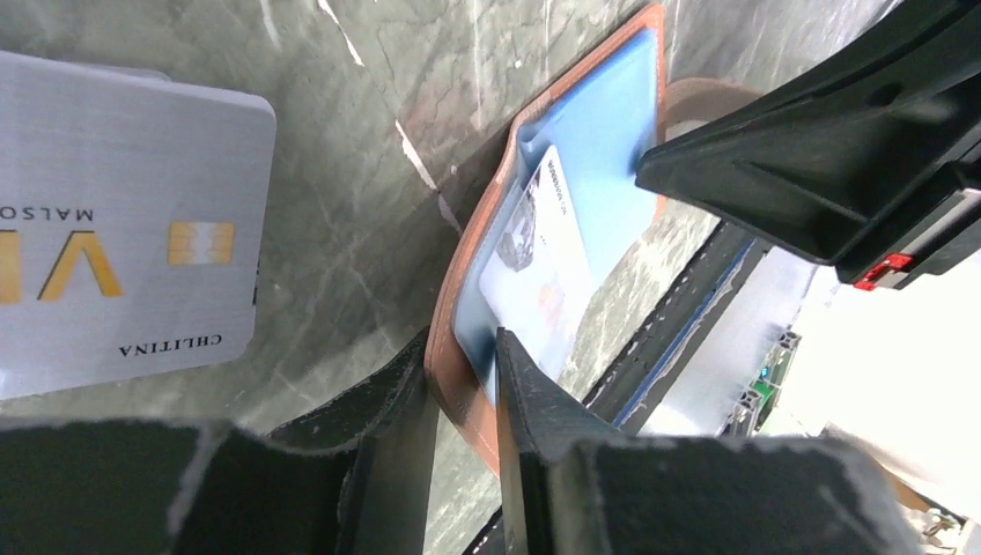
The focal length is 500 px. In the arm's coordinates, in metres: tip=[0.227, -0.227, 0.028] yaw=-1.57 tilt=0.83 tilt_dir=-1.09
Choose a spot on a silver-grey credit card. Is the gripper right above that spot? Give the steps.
Silver-grey credit card: pixel (138, 150)
Spot straight below the gripper: (468, 339)
Gap right in the picture ≈ -0.065 m
Gap up in the picture ≈ 0.068 m
Picture right, in the arm's axes = (cos(yaw), sin(yaw)) = (cos(-1.57), sin(-1.57)) = (0.001, -1.000)
Picture up, in the arm's axes = (-sin(yaw), cos(yaw)) = (1.000, 0.001)
Move = gap right * picture right + gap up * picture up = -0.065 * (0.001, -1.000) + 0.068 * (1.000, 0.001) = (0.068, 0.065) m
Goal = tip + move = (0.227, -0.227) + (0.068, 0.065) = (0.295, -0.162) m
Length of the move = sqrt(0.068^2 + 0.065^2) = 0.094 m
Lined up (within 0.02 m)? 0.094 >= 0.02, so no
